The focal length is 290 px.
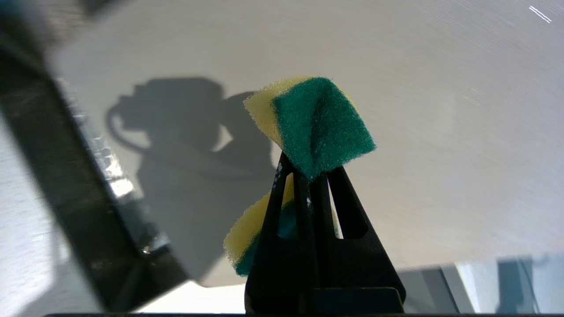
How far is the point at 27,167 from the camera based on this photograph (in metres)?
0.33

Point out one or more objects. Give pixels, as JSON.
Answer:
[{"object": "pale board", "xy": [396, 132]}, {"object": "sponge", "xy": [309, 127]}]

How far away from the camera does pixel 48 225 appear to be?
0.33 metres

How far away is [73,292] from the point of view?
0.33m

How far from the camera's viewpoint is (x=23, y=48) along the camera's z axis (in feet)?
1.37

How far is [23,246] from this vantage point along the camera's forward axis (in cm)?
32.0

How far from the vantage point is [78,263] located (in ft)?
1.10
